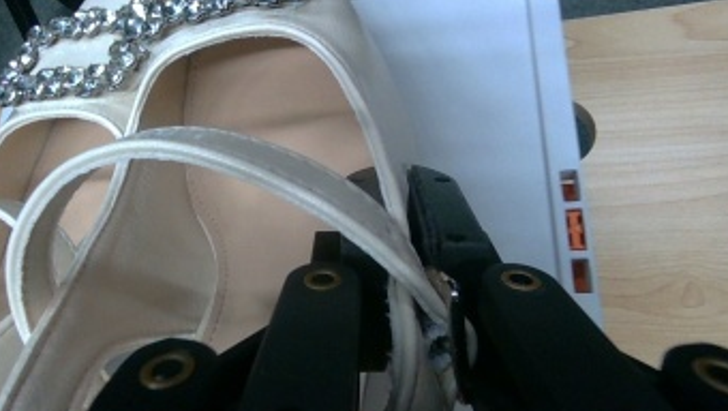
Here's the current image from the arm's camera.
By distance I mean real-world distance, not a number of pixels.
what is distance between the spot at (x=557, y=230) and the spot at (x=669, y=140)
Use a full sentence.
The distance separating the spot at (x=557, y=230) and the spot at (x=669, y=140) is roughly 216 mm.
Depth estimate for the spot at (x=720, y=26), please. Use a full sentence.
The distance from the camera to the spot at (x=720, y=26) is 305 mm.
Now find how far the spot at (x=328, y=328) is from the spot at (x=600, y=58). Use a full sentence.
The 3D distance between the spot at (x=600, y=58) and the spot at (x=328, y=328) comes to 327 mm.
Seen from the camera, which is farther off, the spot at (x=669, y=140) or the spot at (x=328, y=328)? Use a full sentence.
Checking the spot at (x=669, y=140) against the spot at (x=328, y=328), the farther from the camera turns out to be the spot at (x=669, y=140).
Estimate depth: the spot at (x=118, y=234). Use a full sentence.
The spot at (x=118, y=234) sits 119 mm from the camera.
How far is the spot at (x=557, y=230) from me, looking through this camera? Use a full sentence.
The spot at (x=557, y=230) has a depth from the camera of 137 mm.
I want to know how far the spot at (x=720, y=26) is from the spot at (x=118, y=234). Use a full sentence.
The distance from the spot at (x=720, y=26) to the spot at (x=118, y=234) is 372 mm.
